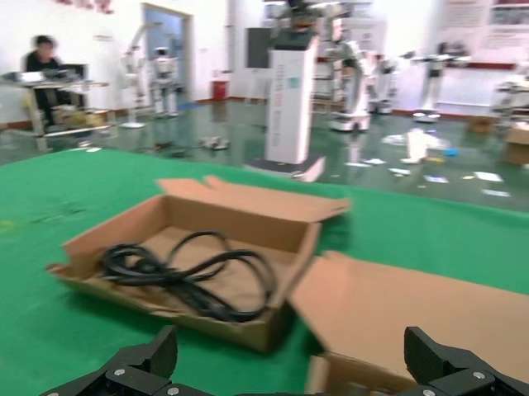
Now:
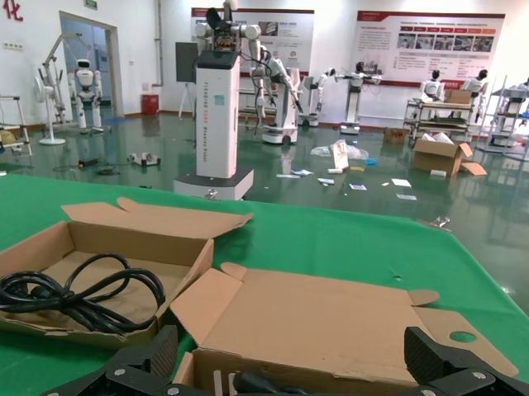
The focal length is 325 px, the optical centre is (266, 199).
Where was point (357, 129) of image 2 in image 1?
[435, 116]
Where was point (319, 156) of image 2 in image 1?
[391, 145]
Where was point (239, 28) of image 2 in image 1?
[315, 7]
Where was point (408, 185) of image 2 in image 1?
[497, 179]
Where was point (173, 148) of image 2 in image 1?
[241, 133]
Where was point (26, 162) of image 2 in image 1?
[112, 144]
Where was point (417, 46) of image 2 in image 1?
[516, 21]
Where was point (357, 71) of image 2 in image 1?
[439, 52]
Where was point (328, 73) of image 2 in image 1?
[405, 56]
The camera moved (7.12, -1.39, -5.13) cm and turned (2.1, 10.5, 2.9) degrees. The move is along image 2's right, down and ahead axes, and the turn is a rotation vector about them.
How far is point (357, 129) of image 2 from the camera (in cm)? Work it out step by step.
Same point in image 1: (435, 116)
Lens distortion: small
Without the rotation = (435, 116) rotated by (-2.1, -10.5, -2.9) degrees = (360, 128)
Disparity in x = 360 - 357 = 3 px, too small to triangulate
Depth ≈ 653.9 cm
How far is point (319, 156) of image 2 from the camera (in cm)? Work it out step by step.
Same point in image 1: (391, 145)
Lens distortion: small
Without the rotation = (391, 145) rotated by (-2.1, -10.5, -2.9) degrees = (324, 155)
Disparity in x = 324 - 319 = 5 px, too small to triangulate
Depth ≈ 497.1 cm
